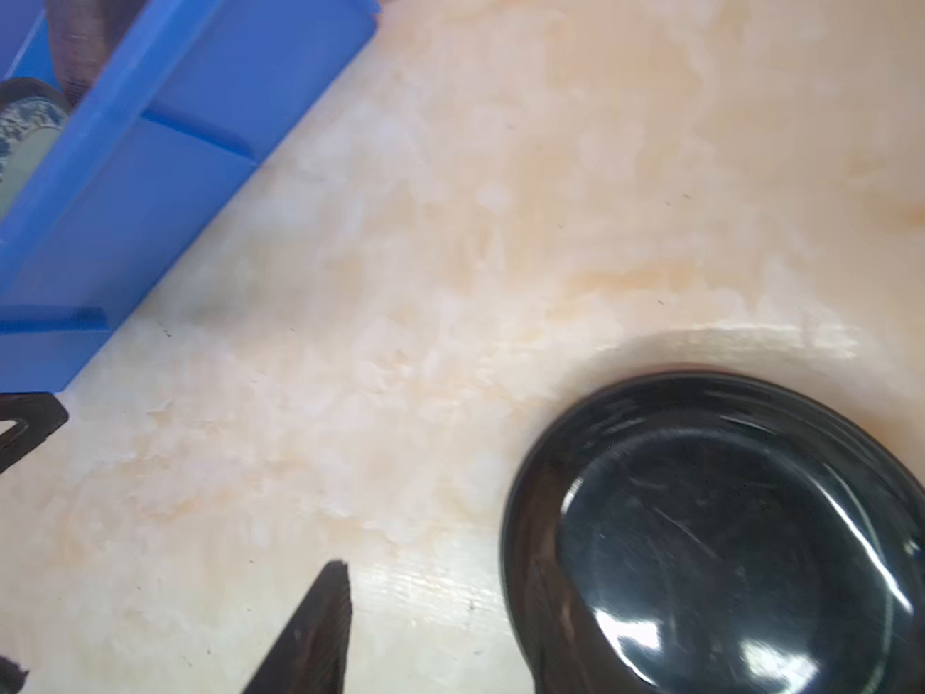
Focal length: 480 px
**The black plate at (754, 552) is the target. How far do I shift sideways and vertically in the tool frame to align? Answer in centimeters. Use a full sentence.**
In the end effector's frame, pointing the fingers straight at the black plate at (754, 552) calls for a shift of 11.9 cm to the right and 6.6 cm down.

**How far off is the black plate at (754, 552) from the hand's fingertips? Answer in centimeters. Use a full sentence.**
From the fingertips, the distance to the black plate at (754, 552) comes to 14.8 cm.

